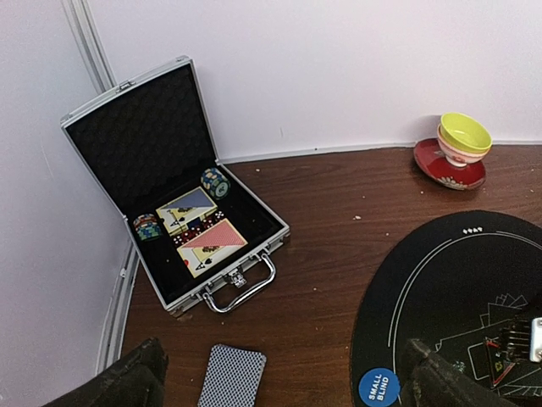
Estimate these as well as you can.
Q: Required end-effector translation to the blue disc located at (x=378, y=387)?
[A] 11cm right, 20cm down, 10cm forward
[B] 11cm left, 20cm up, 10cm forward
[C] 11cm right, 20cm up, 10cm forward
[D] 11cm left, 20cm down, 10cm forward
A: A
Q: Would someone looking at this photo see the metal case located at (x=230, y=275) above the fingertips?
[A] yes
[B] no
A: A
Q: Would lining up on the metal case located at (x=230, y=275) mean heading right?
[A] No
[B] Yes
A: A
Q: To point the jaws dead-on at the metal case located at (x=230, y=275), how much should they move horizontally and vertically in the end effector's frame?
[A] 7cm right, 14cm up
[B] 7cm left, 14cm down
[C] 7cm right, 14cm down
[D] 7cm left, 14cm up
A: B
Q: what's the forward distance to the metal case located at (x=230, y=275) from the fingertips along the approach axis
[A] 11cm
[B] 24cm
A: B
